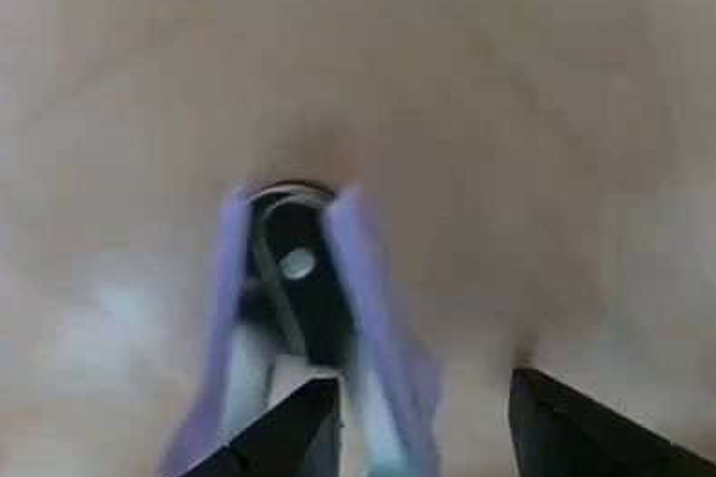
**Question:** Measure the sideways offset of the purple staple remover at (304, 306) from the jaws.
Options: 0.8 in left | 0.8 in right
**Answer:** 0.8 in left

